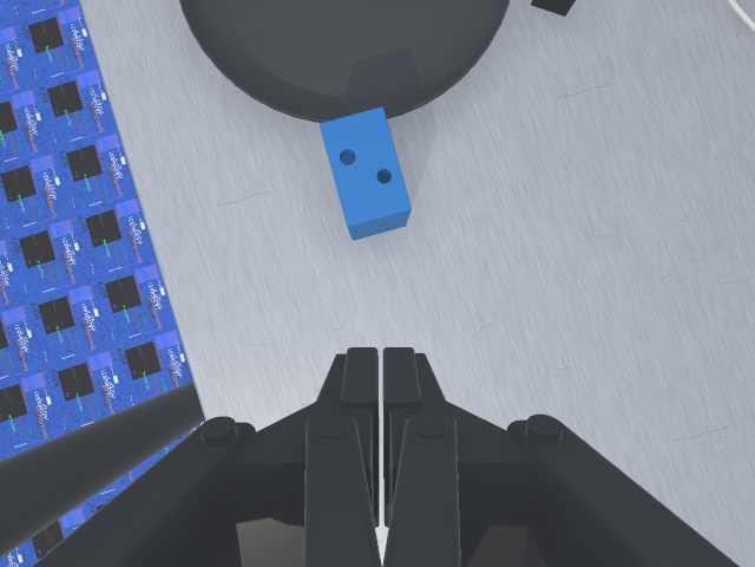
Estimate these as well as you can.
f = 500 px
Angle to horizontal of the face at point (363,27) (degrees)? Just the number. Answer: 0
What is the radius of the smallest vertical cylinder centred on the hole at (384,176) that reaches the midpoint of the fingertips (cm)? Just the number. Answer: 10
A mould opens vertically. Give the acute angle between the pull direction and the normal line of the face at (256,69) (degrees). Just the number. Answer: 23
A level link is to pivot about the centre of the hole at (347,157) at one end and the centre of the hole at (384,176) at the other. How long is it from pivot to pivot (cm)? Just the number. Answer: 3
